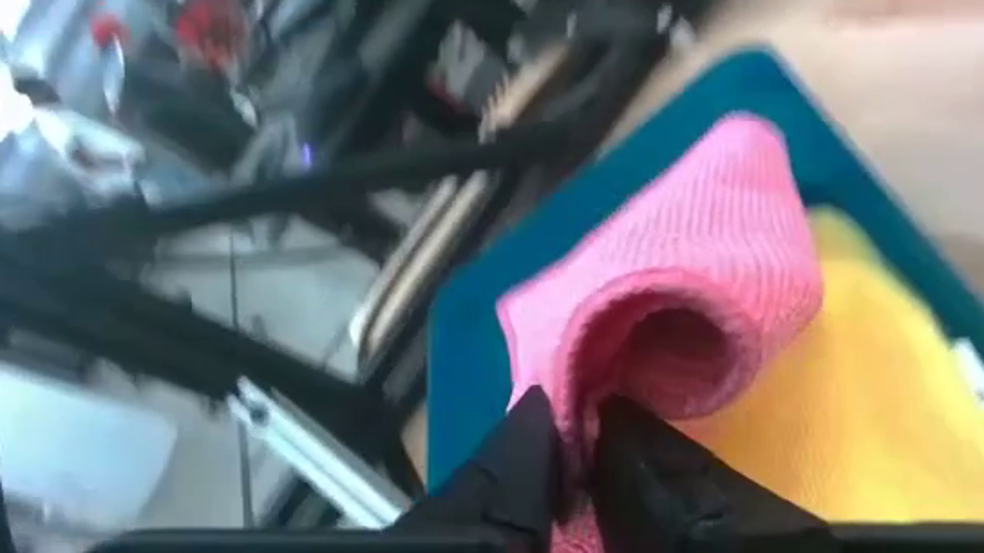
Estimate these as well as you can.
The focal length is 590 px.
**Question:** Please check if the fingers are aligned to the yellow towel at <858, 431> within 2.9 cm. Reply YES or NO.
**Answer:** NO

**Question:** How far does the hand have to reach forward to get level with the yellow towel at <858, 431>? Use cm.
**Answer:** 1.8

